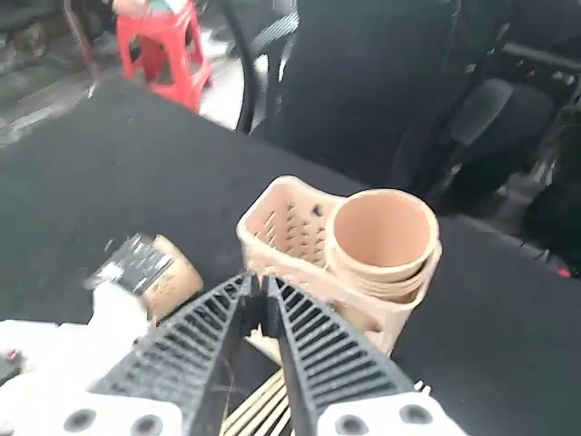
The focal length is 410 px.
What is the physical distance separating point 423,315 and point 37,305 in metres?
0.42

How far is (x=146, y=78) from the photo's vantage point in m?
1.70

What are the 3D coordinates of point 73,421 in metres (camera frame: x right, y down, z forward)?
(-0.037, 0.037, 0.072)

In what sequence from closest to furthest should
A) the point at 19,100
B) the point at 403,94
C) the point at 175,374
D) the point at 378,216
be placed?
1. the point at 175,374
2. the point at 378,216
3. the point at 403,94
4. the point at 19,100

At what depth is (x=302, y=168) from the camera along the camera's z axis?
0.59 m

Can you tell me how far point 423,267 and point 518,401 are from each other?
0.596 feet

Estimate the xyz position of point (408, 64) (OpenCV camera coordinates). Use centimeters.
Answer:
(19.2, -23.0, 64.7)

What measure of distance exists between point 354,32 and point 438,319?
1.435 feet

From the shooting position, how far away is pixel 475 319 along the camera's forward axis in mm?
430

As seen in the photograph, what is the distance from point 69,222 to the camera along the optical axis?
537 mm

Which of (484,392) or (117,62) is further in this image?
(117,62)

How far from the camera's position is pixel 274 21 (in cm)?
77.0

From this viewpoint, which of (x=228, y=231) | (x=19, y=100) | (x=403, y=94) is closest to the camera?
(x=228, y=231)

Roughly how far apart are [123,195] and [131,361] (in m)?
0.51

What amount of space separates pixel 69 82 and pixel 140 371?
2072 mm

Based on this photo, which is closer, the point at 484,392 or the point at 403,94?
the point at 484,392

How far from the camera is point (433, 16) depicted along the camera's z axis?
590 mm

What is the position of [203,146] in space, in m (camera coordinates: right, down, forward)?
(-0.122, -0.098, 0.620)

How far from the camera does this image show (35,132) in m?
0.65

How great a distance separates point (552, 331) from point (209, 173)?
1.476ft

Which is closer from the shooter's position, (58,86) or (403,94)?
(403,94)

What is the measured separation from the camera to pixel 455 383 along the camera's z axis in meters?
0.39

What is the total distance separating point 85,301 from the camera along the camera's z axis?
0.47 metres
